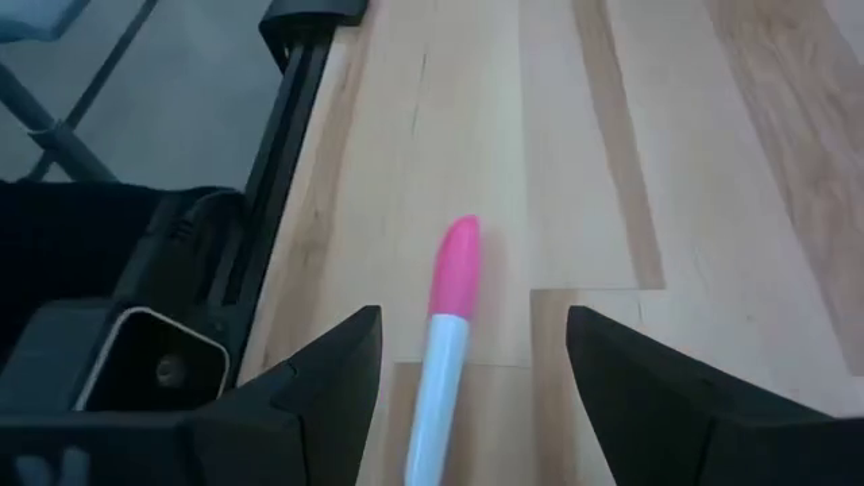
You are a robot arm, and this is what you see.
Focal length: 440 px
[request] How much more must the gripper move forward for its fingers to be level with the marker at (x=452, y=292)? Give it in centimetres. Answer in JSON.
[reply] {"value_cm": 2.6}
